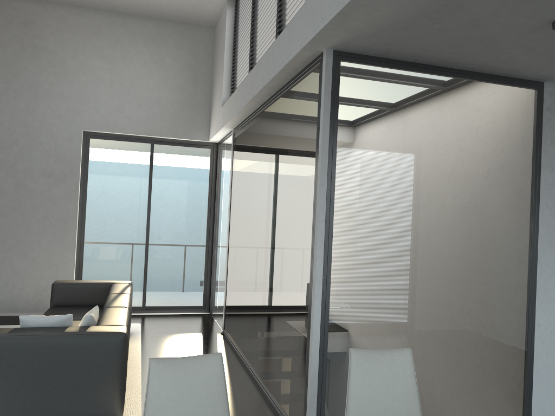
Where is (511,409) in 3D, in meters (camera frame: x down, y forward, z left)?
(1.51, 3.60, -1.75)

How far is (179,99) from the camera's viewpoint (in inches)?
292

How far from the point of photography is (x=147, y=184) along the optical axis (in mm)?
7370

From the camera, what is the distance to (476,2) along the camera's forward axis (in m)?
2.44

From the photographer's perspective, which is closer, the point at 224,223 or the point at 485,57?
the point at 485,57

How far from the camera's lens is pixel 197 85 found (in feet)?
24.6

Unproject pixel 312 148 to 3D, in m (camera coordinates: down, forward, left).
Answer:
(-0.42, 3.37, -0.25)

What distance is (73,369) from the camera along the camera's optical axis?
3.42m

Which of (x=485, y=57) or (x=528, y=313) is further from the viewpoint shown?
(x=528, y=313)

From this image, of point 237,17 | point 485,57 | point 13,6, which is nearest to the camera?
point 485,57

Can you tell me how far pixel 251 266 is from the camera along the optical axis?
196 inches

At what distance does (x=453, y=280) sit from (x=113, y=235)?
5.30 m

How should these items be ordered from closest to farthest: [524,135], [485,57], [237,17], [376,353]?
[376,353] → [485,57] → [524,135] → [237,17]

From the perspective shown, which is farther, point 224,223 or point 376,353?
point 224,223

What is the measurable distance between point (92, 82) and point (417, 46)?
17.9ft

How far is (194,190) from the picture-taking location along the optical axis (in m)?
7.59

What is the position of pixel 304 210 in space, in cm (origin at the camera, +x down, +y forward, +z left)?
(2, 346, -20)

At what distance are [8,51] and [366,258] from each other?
6156mm

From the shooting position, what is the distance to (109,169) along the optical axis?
7221 mm

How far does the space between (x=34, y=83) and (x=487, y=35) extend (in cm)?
623

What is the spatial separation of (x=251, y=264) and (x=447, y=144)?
2362 mm

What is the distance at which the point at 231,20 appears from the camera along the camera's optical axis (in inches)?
255

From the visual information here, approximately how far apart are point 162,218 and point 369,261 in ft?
15.8
